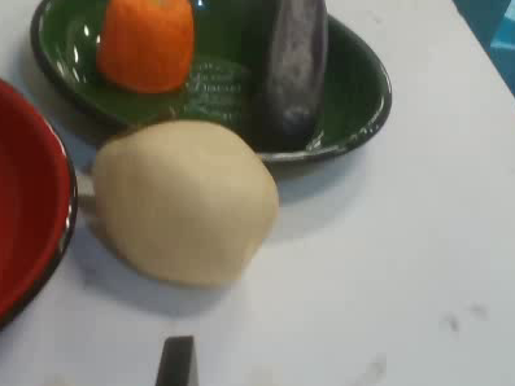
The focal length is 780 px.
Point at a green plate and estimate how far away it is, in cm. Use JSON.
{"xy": [234, 7], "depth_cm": 56.7}
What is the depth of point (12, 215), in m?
0.36
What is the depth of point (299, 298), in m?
0.39
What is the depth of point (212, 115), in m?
0.49
